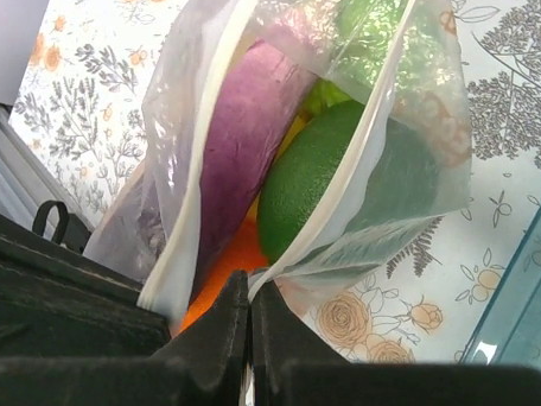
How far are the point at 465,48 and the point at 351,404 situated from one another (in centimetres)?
29.2

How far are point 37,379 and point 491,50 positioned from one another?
0.980 ft

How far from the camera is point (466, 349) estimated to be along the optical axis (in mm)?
275

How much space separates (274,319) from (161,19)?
0.385 m

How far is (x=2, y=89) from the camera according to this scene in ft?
1.898

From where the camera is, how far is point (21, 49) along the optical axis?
0.564m

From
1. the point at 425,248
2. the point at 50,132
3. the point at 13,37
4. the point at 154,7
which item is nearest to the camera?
the point at 425,248

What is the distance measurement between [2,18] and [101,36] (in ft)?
0.520

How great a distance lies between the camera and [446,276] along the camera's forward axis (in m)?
0.286

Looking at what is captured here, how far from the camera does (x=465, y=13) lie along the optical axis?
28.1 centimetres

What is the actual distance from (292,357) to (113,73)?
0.437 m

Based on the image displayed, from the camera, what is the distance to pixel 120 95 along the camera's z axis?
44.9cm

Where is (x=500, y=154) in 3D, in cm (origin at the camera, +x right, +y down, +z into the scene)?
(13.1, -2.7, 27.1)

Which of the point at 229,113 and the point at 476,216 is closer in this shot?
the point at 229,113

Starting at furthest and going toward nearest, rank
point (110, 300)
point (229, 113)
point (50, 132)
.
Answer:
point (50, 132)
point (229, 113)
point (110, 300)

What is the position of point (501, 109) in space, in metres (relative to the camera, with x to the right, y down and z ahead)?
(0.132, -0.053, 0.271)

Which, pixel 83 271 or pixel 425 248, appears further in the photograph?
pixel 425 248

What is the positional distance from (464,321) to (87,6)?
45.5cm

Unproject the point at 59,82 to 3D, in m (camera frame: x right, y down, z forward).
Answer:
(-0.230, -0.131, 0.504)

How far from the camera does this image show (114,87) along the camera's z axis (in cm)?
45.5

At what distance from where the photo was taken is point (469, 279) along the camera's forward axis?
278 mm

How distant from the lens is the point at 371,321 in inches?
12.24
